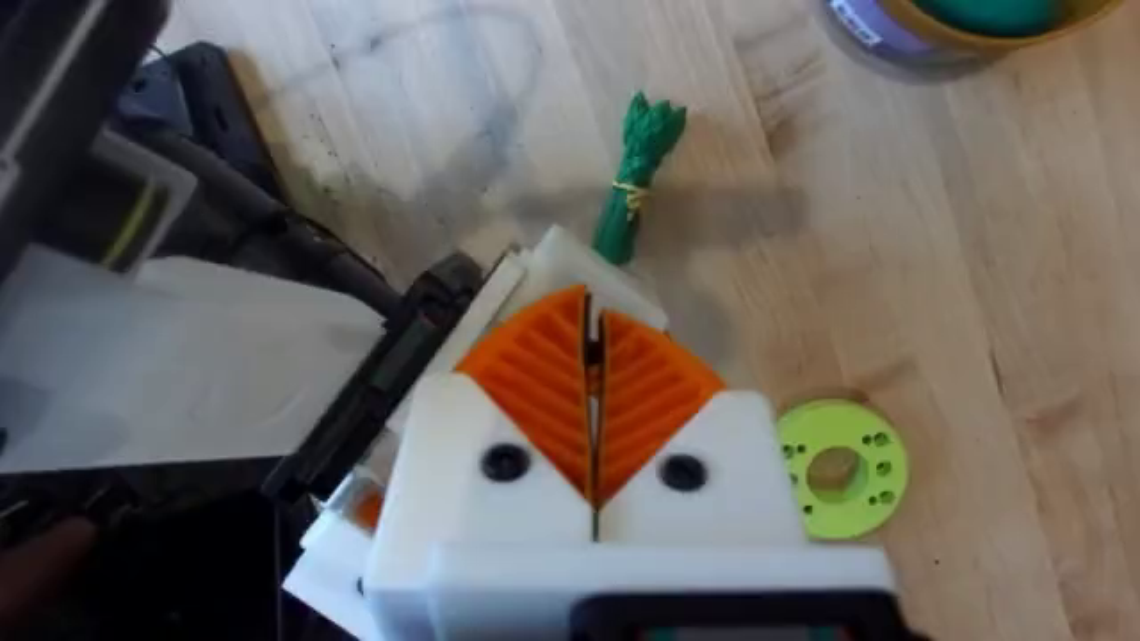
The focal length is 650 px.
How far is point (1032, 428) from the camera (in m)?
0.41
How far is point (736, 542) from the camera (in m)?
0.12
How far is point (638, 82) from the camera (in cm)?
39.0
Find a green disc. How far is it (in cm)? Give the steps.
Location: (829, 426)
Endpoints: (830, 400), (866, 532)
Size in the image = sqrt((866 - 830)^2 + (532 - 400)^2) = 137 px
Actual size ≈ 8.8 cm
Depth = focal length * actual size / size in the image = 650 * 8.8 / 137 = 41.8 cm
